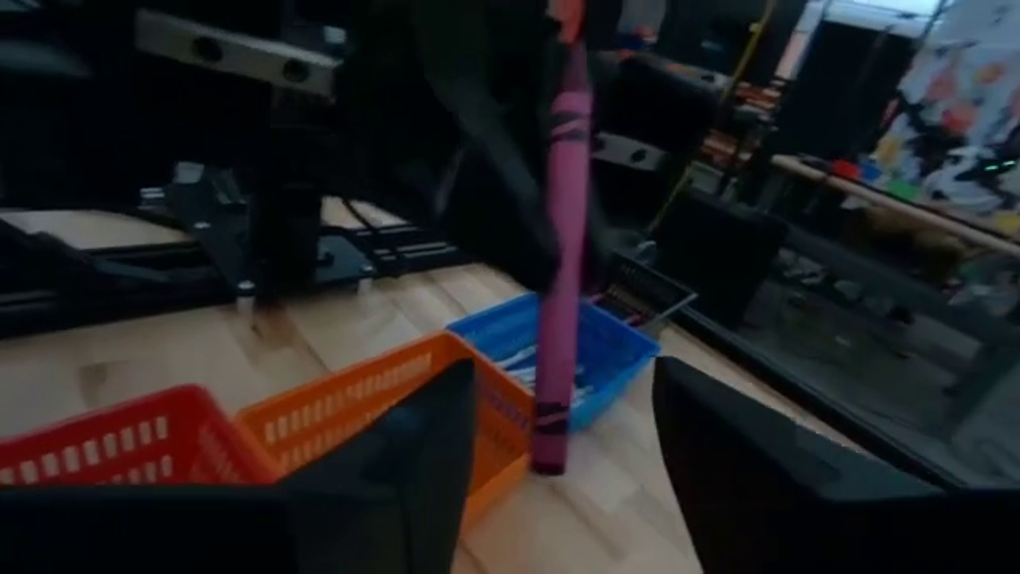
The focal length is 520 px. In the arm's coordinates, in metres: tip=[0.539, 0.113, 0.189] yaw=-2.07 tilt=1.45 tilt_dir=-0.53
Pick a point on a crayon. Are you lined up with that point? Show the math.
Crayon: at (560, 332)
Going straight down, the gripper lands at: (564, 381)
Offset right in the image ≈ -0.002 m
Offset up in the image ≈ 0.007 m
Image right, in the arm's axes = (cos(yaw), sin(yaw)) = (cos(-2.07), sin(-2.07)) = (-0.479, -0.878)
Image up, in the arm's axes = (-sin(yaw), cos(yaw)) = (0.878, -0.479)
Move = offset right · image right + offset up · image up = -0.002 · (-0.479, -0.878) + 0.007 · (0.878, -0.479) = (0.007, -0.002) m
Goal = tip + move = (0.539, 0.113) + (0.007, -0.002) = (0.546, 0.111) m
Length of the move = √(0.007² + (-0.002)²) = 0.007 m
Lined up (within 0.02 m)? 0.007 < 0.02, so yes
